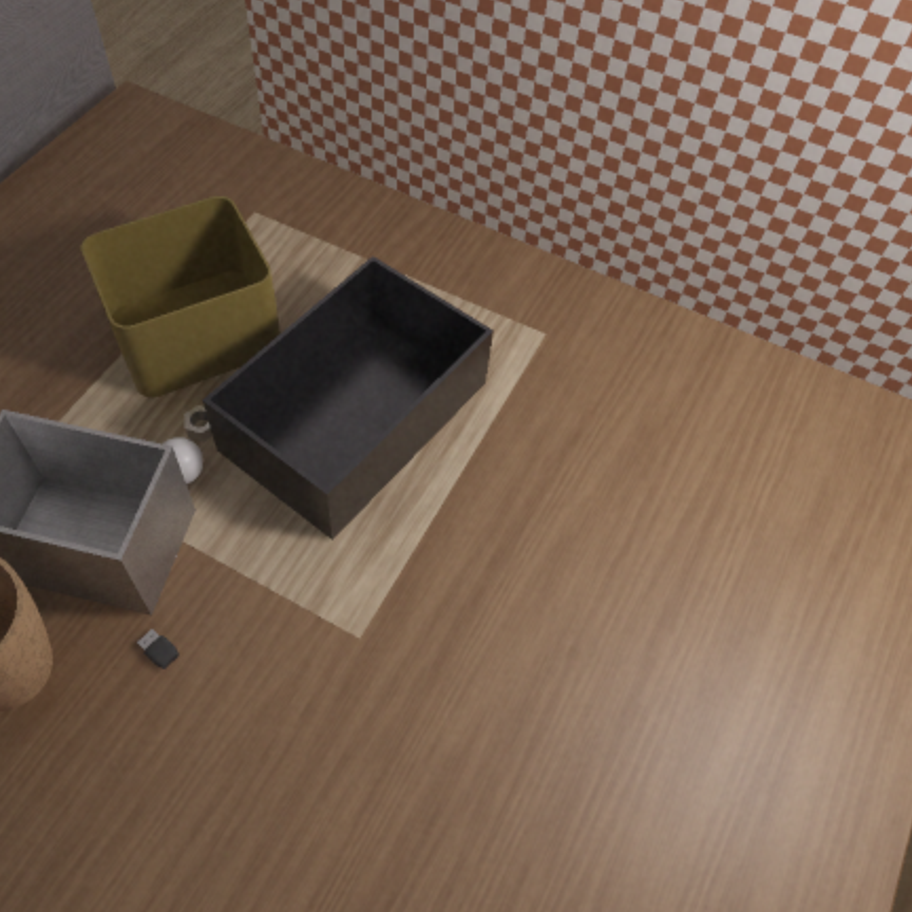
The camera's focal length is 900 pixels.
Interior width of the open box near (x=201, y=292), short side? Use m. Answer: 0.111 m.
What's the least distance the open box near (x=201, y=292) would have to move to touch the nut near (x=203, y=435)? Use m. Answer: 0.034 m.
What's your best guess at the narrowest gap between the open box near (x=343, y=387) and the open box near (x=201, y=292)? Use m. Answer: 0.035 m.
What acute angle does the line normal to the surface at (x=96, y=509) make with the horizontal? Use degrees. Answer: 90°.
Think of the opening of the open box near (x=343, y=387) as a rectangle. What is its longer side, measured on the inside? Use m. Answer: 0.196 m.
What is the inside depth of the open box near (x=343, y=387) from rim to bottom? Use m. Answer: 0.069 m.
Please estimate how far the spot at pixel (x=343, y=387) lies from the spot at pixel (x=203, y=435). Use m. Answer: 0.128 m.
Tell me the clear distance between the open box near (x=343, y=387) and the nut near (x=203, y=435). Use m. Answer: 0.012 m.
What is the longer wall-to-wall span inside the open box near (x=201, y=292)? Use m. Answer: 0.132 m.
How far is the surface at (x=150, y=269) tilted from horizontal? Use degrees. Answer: 90°.
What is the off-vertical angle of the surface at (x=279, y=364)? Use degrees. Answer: 0°.
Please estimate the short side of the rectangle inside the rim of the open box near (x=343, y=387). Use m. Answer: 0.123 m.
